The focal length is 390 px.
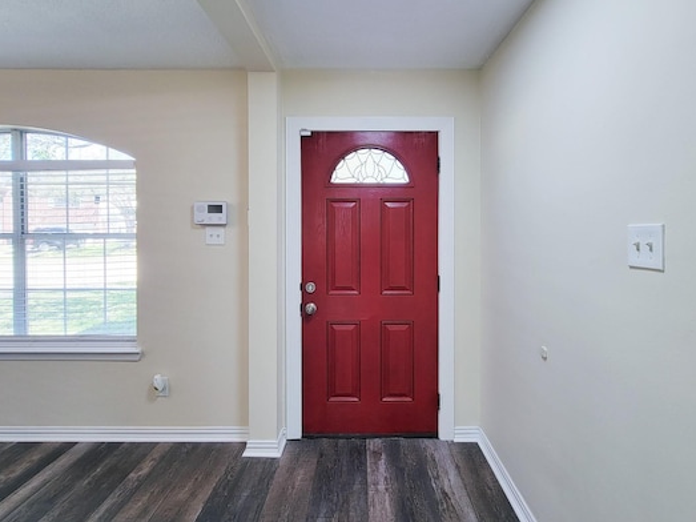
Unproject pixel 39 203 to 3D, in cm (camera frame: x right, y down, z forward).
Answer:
(-206, -39, 253)

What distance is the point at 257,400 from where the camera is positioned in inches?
92.2

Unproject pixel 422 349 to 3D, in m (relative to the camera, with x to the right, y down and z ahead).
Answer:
(0.48, 0.58, 2.55)

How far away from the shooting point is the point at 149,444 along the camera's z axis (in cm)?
248

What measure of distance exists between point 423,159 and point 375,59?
0.66 m

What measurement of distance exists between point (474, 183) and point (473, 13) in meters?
0.97

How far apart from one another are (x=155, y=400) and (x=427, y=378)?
1.78 m

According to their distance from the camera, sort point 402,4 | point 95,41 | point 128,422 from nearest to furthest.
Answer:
point 402,4
point 95,41
point 128,422

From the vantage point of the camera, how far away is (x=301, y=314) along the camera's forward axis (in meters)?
2.51

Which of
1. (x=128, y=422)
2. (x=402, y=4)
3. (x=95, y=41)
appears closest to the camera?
(x=402, y=4)

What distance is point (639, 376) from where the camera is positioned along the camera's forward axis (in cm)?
109

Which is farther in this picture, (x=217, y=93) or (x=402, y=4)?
(x=217, y=93)

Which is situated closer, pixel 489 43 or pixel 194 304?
pixel 489 43

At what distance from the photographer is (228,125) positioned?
2.45 meters

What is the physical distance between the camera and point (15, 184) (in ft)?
8.27

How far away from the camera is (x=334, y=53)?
7.20 ft

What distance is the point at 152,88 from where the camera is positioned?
7.99ft

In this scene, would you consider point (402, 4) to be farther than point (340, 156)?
No

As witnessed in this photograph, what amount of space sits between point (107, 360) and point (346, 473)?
1.68 metres

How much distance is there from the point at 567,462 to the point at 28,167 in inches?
133

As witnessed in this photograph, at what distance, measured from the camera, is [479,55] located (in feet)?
7.35

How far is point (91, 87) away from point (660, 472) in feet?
10.7

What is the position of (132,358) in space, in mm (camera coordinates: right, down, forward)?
(-1395, 632, 2480)
